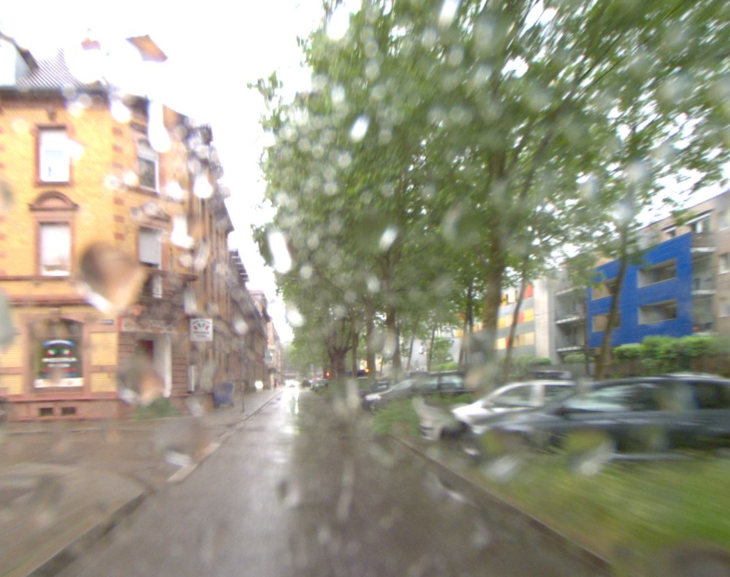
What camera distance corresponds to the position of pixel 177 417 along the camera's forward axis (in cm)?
1920

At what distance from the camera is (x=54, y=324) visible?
17.9m

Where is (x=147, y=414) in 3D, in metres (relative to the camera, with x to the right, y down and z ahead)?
(-7.92, 4.46, 18.46)

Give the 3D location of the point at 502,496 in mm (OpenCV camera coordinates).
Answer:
(1799, 2810, 7356)

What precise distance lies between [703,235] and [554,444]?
130 feet

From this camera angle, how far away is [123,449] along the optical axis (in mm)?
11679

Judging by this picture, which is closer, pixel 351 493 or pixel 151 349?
pixel 351 493

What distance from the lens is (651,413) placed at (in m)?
7.86

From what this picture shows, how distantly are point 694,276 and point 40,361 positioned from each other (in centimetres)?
3906

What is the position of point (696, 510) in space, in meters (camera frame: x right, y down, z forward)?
(3.37, 2.32, 5.89)

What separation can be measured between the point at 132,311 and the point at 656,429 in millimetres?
16275

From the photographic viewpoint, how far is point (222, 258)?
33499mm

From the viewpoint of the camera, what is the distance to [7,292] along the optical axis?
17.7 m

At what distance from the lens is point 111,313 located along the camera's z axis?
60.3 ft

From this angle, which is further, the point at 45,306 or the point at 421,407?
the point at 45,306

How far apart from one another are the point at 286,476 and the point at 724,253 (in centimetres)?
3799

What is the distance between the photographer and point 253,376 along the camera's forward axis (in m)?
53.7

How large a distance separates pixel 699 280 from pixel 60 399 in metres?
41.1

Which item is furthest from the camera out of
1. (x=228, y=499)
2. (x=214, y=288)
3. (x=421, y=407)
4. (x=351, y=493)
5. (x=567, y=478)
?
(x=214, y=288)

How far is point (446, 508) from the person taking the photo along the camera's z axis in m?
8.29

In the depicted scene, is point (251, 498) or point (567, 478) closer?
point (251, 498)

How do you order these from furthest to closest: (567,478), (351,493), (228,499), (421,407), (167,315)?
(167,315), (421,407), (351,493), (567,478), (228,499)

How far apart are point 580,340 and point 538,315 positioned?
32.3ft
